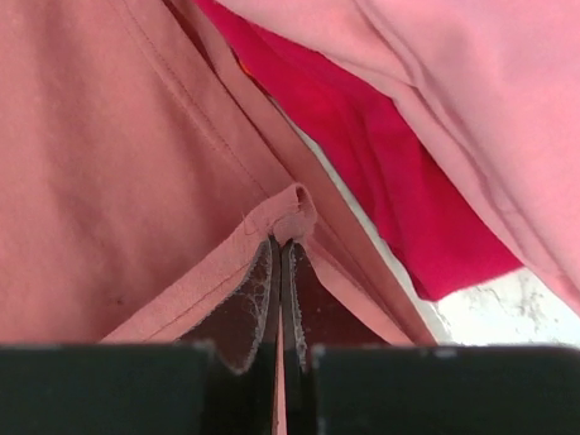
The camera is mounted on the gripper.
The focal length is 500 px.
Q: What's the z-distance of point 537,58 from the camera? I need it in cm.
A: 13.1
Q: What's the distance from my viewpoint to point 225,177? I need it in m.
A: 0.222
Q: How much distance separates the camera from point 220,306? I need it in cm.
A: 9.7
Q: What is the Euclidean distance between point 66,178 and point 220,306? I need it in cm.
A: 16.1
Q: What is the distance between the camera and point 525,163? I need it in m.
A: 0.134
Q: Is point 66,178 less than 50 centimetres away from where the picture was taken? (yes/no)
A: Yes.
